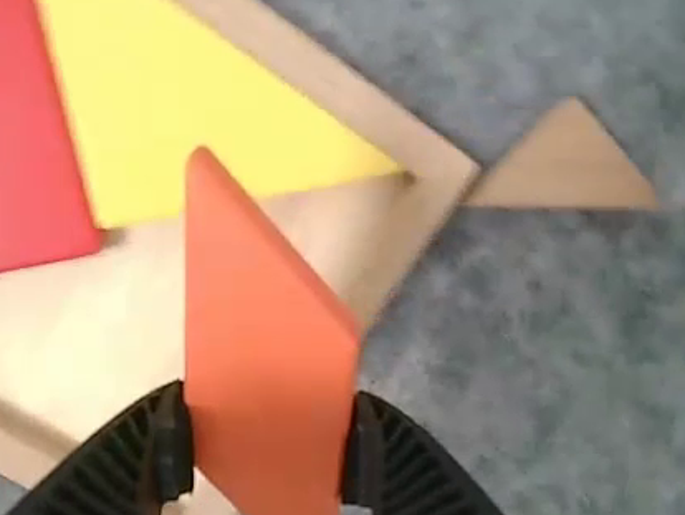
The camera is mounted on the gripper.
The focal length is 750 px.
In terms of distance to the camera, which is greater: pixel (298, 456) or pixel (108, 101)? Tell me briefly.
=> Pixel (108, 101), by depth.
How far away does pixel (439, 168) sit from the point where this was shot? No need to be exact. Tell me briefly.
=> Maybe 17 cm.
Determine whether pixel (354, 123) is located at a distance greater than 40 cm from the camera.
=> No
Any idea how far pixel (303, 409) is from pixel (439, 168)? No need to be exact. Tell me briefly.
=> The distance is about 8 cm.
depth of pixel (303, 409)
No need to be exact. Tell me briefly.
=> 12 cm from the camera.
If I'm looking through this camera, how far away is pixel (440, 232)? No need to be exact. Tell me briefly.
=> About 19 cm.
how far is pixel (354, 123) from pixel (108, 101) in real life
No need to be exact. Tell me briefly.
=> Around 5 cm, point to point.
the depth at pixel (657, 249)? No need to be exact. Tell me briefly.
=> About 20 cm from the camera.
